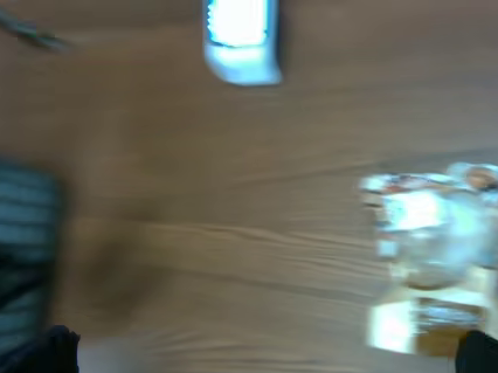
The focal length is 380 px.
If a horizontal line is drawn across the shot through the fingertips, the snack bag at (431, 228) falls above it.
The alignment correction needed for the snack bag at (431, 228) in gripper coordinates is 16.7 centimetres right and 11.8 centimetres down.
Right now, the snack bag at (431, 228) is 35.8 centimetres from the gripper tips.
